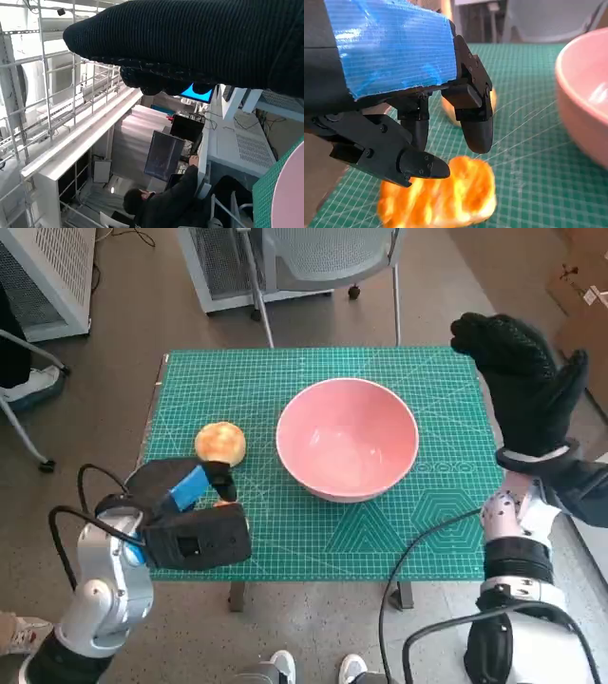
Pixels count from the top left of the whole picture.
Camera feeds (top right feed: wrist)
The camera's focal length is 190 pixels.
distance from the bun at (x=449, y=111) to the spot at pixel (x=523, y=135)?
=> 10.4 cm
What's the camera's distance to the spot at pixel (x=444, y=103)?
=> 26.8 cm
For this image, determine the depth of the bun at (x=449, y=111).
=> 25.7 cm
